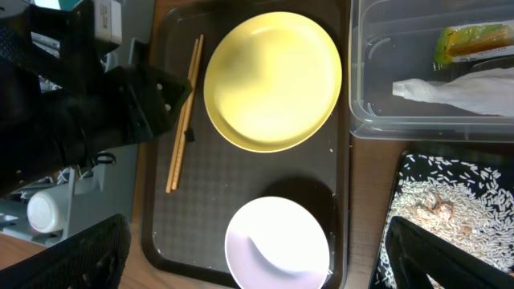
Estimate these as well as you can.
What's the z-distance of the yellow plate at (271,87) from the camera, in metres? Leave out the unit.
0.351

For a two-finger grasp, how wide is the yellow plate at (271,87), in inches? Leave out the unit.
7.3

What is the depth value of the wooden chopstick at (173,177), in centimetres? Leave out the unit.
39.1

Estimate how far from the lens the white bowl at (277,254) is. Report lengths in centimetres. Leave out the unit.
32.3

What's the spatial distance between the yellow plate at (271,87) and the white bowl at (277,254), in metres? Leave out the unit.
0.214

